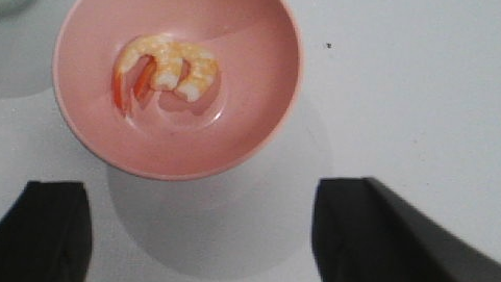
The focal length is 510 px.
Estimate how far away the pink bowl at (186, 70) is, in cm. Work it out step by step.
Physical size ~ 13.3 cm
Edges: (77, 1), (277, 128)
Apparent size = sqrt((277 - 77)**2 + (128 - 1)**2) = 237 px
Depth = focal length * physical size / apparent size = 510 * 13.3 / 237 = 28.6 cm
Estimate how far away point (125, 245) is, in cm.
29.7
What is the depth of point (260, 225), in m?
0.297
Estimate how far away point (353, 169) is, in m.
0.305
